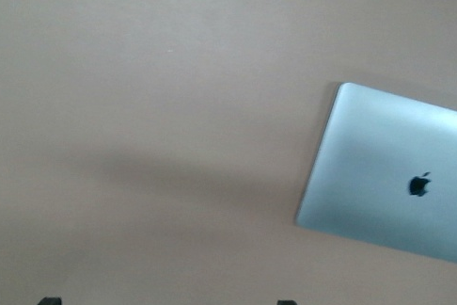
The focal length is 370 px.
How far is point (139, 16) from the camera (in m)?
0.459
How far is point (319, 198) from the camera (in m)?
0.513
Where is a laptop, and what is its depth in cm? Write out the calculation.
Location: (401, 181)
Opposite edges: (390, 246), (429, 104)
Apparent size = √((429 - 390)² + (246 - 104)²) = 147 px
Physical size ≈ 20.7 cm
Distance = focal length · physical size / apparent size = 370 · 20.7 / 147 = 52.1 cm
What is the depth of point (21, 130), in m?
0.488
